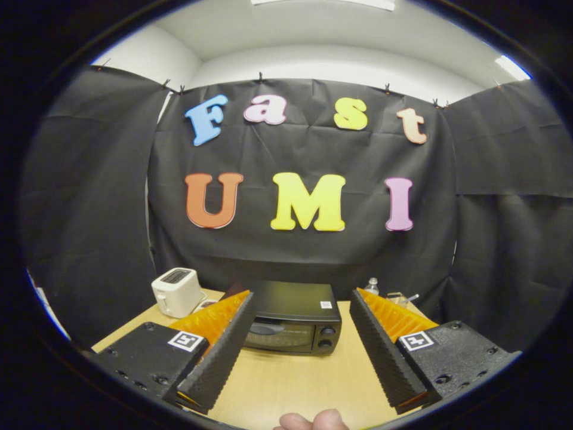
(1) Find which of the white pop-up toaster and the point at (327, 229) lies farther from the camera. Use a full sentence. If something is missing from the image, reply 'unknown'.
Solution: Of the white pop-up toaster and the point at (327, 229), the one farther from the camera is the point at (327, 229).
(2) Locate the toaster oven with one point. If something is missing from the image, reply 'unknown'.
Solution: (293, 319)
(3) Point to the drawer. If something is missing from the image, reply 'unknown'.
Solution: unknown
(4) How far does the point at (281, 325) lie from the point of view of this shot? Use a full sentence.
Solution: The point at (281, 325) is at a depth of 38.4 centimeters.
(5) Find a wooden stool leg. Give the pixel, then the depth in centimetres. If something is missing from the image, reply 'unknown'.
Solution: unknown
